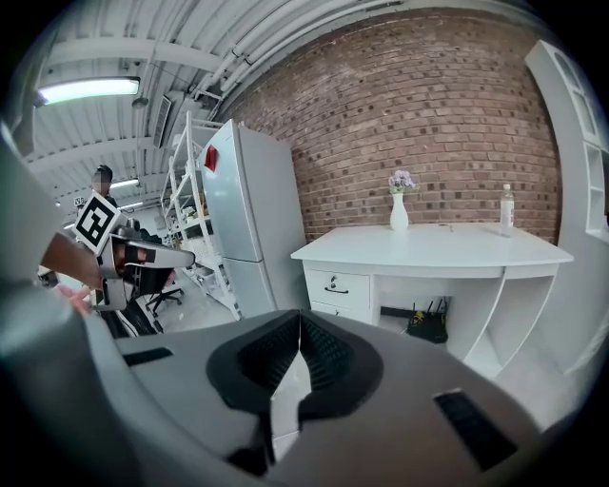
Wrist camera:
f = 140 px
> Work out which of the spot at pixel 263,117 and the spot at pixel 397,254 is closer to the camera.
The spot at pixel 397,254.
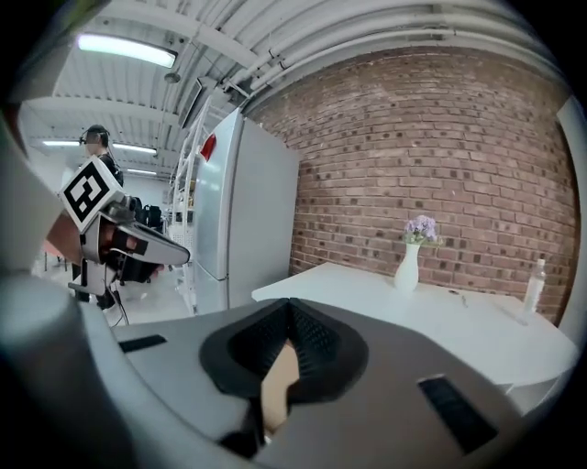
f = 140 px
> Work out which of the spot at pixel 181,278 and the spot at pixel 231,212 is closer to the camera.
The spot at pixel 231,212.
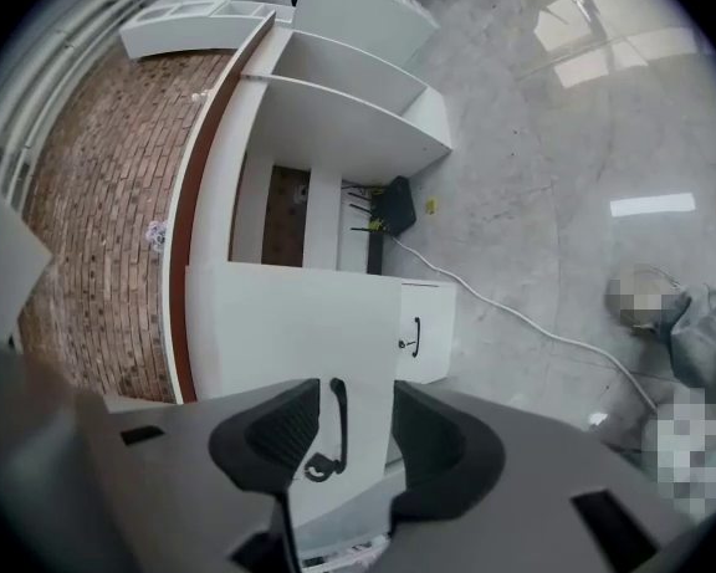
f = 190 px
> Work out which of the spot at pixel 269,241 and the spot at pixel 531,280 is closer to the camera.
The spot at pixel 531,280.
